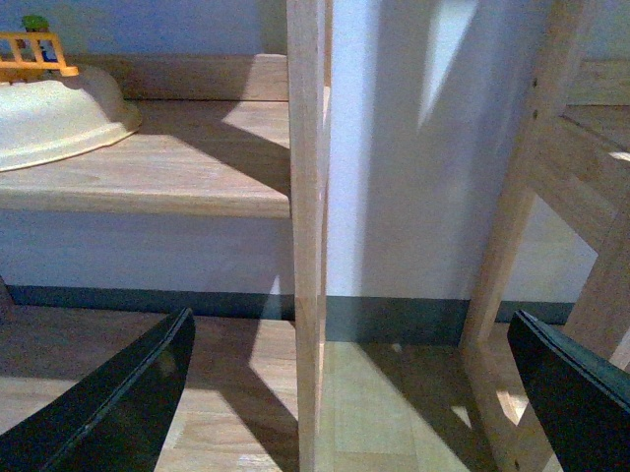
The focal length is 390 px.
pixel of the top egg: top egg not found
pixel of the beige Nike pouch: not visible
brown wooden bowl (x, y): not in this picture
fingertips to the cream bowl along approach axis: 0.237 meters
